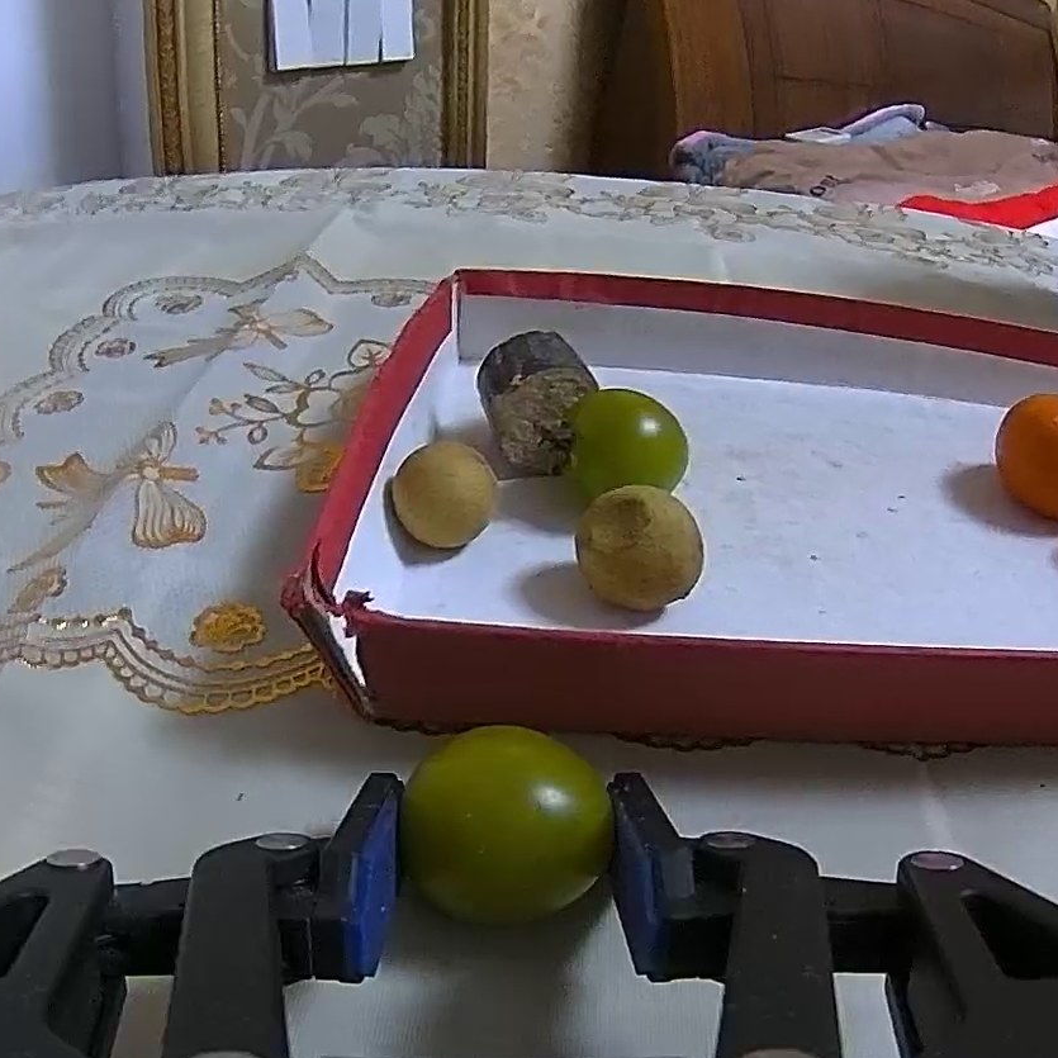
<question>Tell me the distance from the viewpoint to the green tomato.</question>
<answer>The green tomato sits about 13.4 cm away.</answer>
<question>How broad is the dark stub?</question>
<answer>It's about 3.3 cm across.</answer>
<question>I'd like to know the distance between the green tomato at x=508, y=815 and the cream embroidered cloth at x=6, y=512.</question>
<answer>Estimated: 20.2 cm.</answer>
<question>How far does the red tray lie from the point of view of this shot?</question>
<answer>17.5 cm from the camera.</answer>
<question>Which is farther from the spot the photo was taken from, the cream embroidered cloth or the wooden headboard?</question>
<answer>The farther one is the wooden headboard.</answer>
